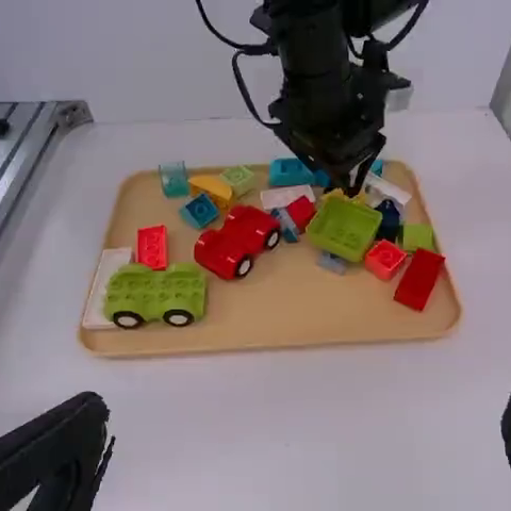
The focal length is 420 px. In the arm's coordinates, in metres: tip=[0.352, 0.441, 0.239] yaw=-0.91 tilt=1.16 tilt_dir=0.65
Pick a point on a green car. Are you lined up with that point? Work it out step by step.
Green car: pixel (157, 296)
Spot straight below the gripper: below the image
Offset right in the image ≈ -0.145 m
Offset up in the image ≈ 0.205 m
Image right, in the arm's axes = (cos(yaw), sin(yaw)) = (cos(-0.91), sin(-0.91)) = (0.614, -0.790)
Image up, in the arm's axes = (-sin(yaw), cos(yaw)) = (0.790, 0.614)
Move = offset right * image right + offset up * image up = -0.145 * (0.614, -0.790) + 0.205 * (0.790, 0.614) = (0.073, 0.240) m
Goal = tip + move = (0.352, 0.441) + (0.073, 0.240) = (0.425, 0.681) m
Distance to move = sqrt(0.073^2 + 0.240^2) = 0.251 m
Lined up (within 0.02 m)? 0.251 >= 0.02, so no
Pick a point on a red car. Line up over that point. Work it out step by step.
Red car: pixel (235, 242)
Spot straight below the gripper: below the image
Offset right in the image ≈ -0.073 m
Offset up in the image ≈ 0.272 m
Image right, in the arm's axes = (cos(yaw), sin(yaw)) = (cos(-0.91), sin(-0.91)) = (0.614, -0.790)
Image up, in the arm's axes = (-sin(yaw), cos(yaw)) = (0.790, 0.614)
Move = offset right * image right + offset up * image up = -0.073 * (0.614, -0.790) + 0.272 * (0.790, 0.614) = (0.170, 0.225) m
Goal = tip + move = (0.352, 0.441) + (0.170, 0.225) = (0.522, 0.666) m
Distance to move = sqrt(0.170^2 + 0.225^2) = 0.282 m
Lined up already (within 0.02 m)? 0.282 >= 0.02, so no
